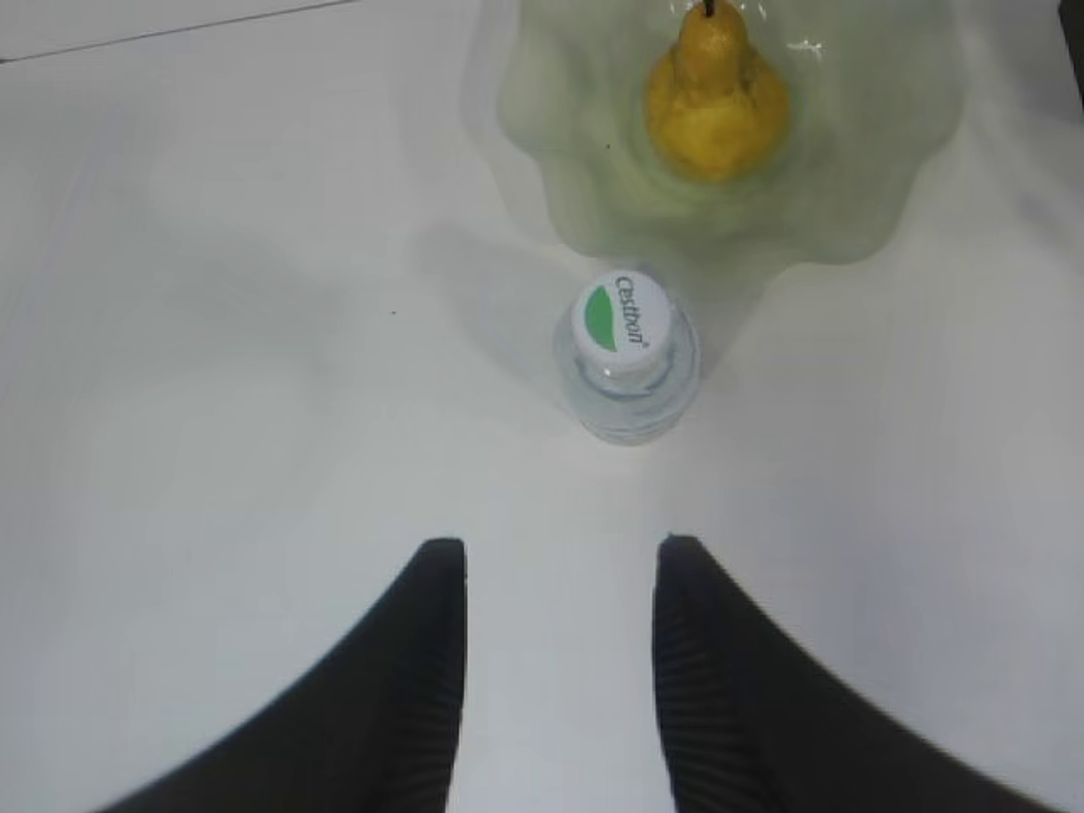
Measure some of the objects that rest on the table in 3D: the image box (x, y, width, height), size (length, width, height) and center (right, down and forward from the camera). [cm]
clear plastic water bottle: [556, 271, 145, 174]; [5.2, 4.2, 17.6]; [3.7, -1.0, 34.8] cm

